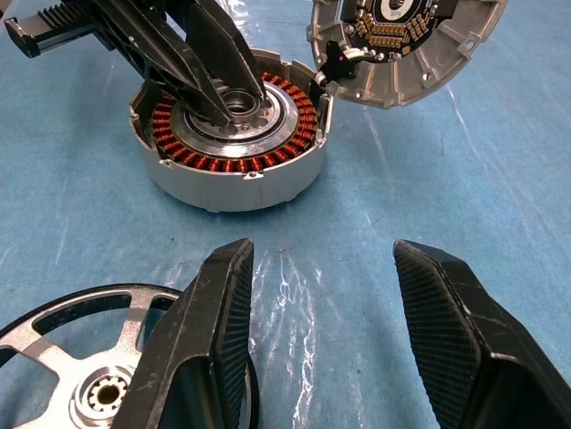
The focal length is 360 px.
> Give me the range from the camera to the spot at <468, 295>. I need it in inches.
About 2.8 inches.
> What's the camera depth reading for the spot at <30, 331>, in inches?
About 4.2 inches.
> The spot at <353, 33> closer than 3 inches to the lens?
No.
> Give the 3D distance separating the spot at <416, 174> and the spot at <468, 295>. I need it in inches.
About 5.2 inches.
